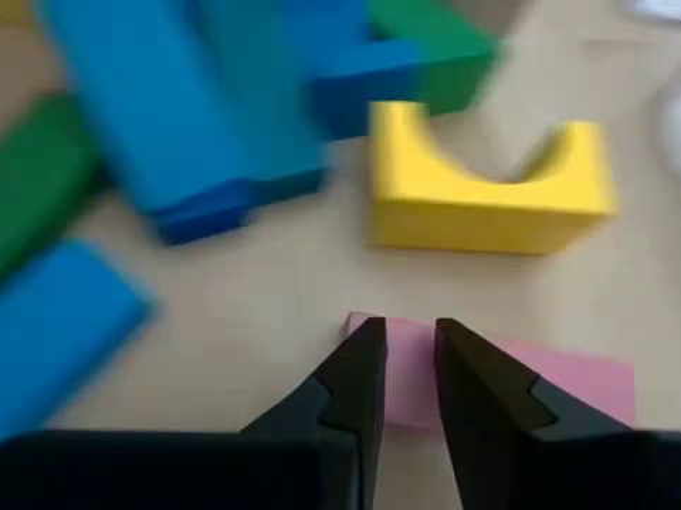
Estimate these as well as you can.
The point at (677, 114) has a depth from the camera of 14.5 centimeters.
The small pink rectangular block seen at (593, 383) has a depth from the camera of 10.2 centimeters.
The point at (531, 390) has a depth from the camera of 6.8 centimeters.
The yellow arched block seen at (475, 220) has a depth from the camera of 11.0 centimeters.
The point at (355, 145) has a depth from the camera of 12.9 centimeters.
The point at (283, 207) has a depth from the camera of 12.1 centimeters.
